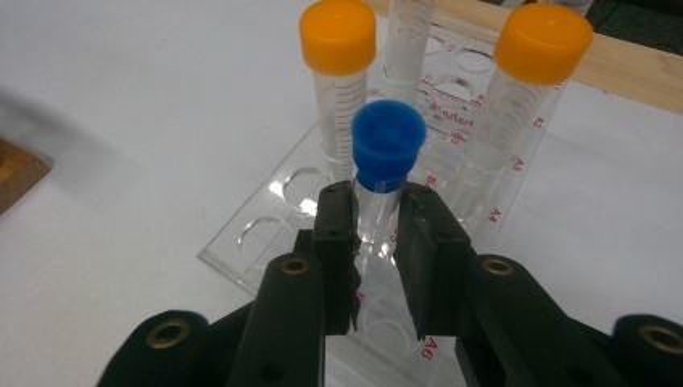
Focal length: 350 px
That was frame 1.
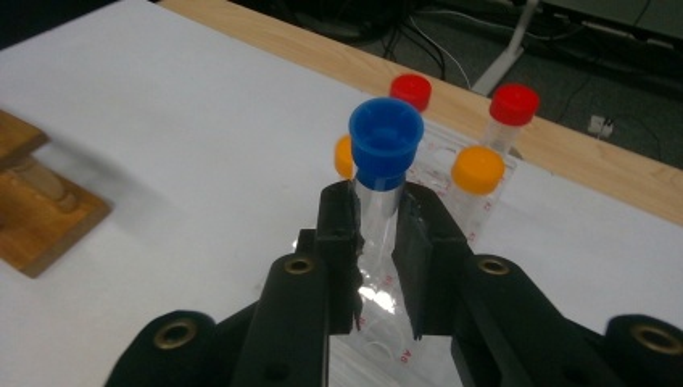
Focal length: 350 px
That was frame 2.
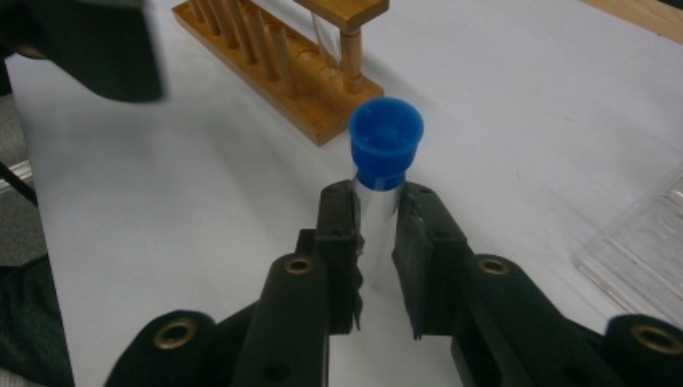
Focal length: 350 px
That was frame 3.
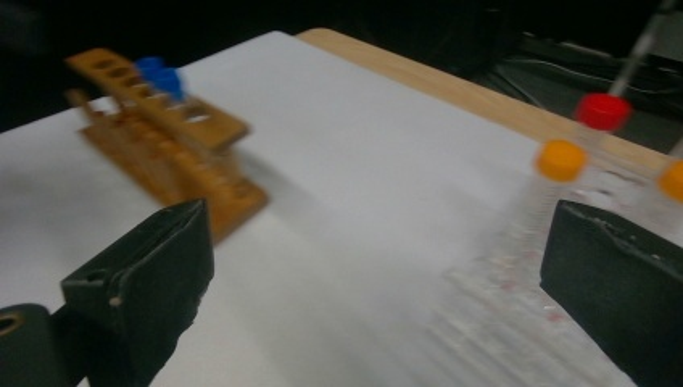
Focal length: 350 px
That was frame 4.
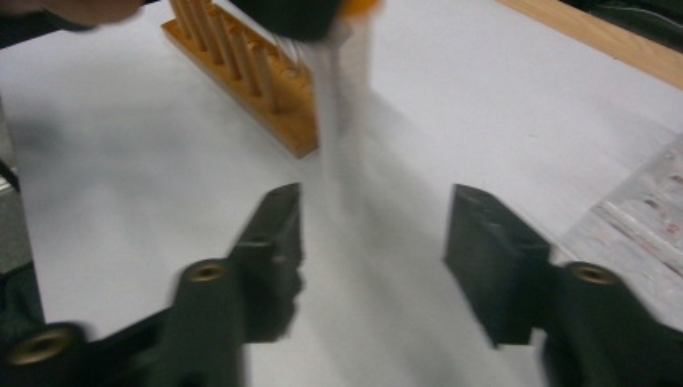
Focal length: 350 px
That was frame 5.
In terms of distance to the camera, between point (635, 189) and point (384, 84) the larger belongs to point (384, 84).
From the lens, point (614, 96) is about 30.5 cm away.
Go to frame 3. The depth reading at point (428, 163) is 24.6 cm.
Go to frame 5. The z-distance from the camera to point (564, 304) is 6.3 cm.
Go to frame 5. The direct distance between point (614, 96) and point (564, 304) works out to 33.0 cm.
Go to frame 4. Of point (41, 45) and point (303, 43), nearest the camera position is point (41, 45).
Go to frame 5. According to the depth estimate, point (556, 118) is 29.2 cm from the camera.
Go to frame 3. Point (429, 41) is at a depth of 32.5 cm.
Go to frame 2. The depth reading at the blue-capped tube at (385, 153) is 6.4 cm.
